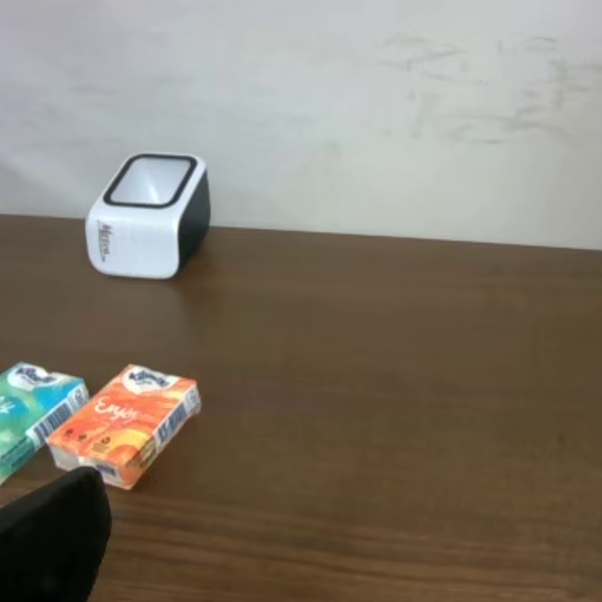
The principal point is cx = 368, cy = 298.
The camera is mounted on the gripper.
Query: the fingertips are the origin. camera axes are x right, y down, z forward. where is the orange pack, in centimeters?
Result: (-13.7, 3.7, 20.8)
